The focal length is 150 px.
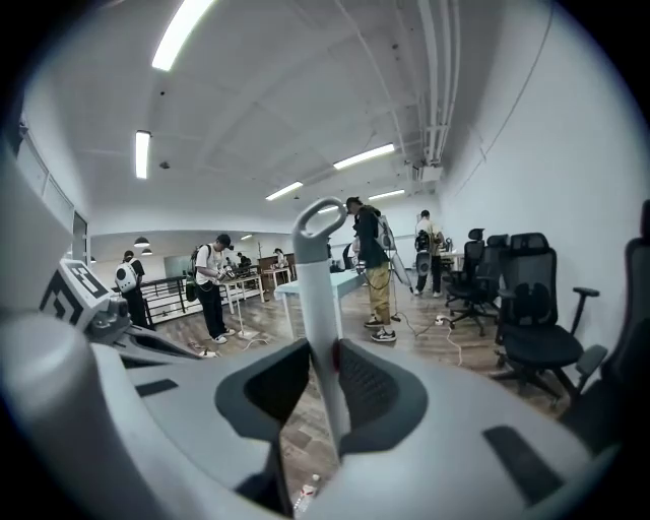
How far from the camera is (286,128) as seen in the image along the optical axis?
2.440 meters

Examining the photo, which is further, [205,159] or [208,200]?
[208,200]

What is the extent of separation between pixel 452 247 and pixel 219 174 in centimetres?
717.3

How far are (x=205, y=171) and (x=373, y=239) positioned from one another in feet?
15.418

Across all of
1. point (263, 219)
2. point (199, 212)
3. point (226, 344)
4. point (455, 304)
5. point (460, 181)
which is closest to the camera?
point (226, 344)

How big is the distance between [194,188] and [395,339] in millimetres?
5517

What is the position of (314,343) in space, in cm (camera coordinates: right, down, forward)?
(-0.8, 5.7, 10.1)

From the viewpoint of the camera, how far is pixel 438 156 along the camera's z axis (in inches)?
91.72

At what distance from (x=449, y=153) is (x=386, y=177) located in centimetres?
219.8

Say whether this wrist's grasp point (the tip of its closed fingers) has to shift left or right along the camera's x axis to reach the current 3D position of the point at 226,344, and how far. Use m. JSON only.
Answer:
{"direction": "left", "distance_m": 1.363}

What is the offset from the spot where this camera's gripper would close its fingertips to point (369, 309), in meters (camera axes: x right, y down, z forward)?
(0.772, 0.773, 2.508)

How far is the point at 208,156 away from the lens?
8.659 feet

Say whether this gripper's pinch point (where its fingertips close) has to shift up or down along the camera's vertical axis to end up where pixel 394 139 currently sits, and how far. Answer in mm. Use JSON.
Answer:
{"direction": "up", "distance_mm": 2908}

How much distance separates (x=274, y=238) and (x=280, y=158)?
3.201 m

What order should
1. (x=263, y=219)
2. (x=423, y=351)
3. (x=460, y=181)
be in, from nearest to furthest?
(x=423, y=351), (x=460, y=181), (x=263, y=219)

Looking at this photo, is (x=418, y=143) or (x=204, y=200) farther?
(x=204, y=200)

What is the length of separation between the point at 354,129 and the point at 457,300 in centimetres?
380.9

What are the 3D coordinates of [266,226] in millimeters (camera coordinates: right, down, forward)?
(-2074, -1252, 5084)

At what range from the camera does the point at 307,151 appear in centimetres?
322.8

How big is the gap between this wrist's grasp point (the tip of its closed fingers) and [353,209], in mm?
1854

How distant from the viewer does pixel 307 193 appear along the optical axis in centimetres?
546.9

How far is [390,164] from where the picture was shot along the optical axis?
148.11 inches

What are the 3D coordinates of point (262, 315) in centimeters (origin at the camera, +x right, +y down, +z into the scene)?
(-128.6, 106.4, 289.4)

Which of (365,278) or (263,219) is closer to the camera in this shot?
(365,278)

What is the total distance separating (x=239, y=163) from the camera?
3.182m

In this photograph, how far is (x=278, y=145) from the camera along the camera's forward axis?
2.898 m

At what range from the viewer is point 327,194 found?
18.623 feet
